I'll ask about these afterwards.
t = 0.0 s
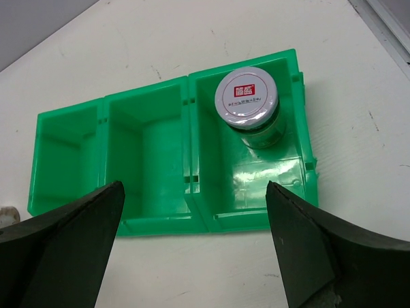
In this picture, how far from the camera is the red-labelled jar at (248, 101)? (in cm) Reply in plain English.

I'd say 25 cm.

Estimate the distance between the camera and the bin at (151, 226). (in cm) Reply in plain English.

About 32 cm from the camera.

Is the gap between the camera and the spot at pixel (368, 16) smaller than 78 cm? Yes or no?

yes

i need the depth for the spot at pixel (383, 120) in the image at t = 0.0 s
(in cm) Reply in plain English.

30 cm.

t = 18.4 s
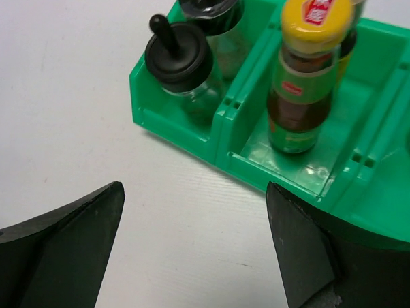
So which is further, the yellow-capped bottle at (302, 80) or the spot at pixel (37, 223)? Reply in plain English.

The yellow-capped bottle at (302, 80), it's more distant.

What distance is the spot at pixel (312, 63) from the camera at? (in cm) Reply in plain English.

It's 15 cm away.

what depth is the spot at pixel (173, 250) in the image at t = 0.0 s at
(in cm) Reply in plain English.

Close to 35 cm.

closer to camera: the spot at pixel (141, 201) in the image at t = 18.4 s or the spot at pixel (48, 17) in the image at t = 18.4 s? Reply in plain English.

Looks like the spot at pixel (141, 201) in the image at t = 18.4 s.

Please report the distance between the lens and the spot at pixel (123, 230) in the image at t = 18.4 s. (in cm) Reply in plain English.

Somewhere near 33 cm.

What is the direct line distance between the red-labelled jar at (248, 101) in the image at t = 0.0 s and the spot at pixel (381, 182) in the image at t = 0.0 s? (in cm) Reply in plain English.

Close to 17 cm.

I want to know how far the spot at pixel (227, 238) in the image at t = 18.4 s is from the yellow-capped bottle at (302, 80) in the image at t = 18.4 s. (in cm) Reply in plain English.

Close to 20 cm.

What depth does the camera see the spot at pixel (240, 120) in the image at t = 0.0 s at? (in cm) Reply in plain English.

It's roughly 25 cm from the lens.

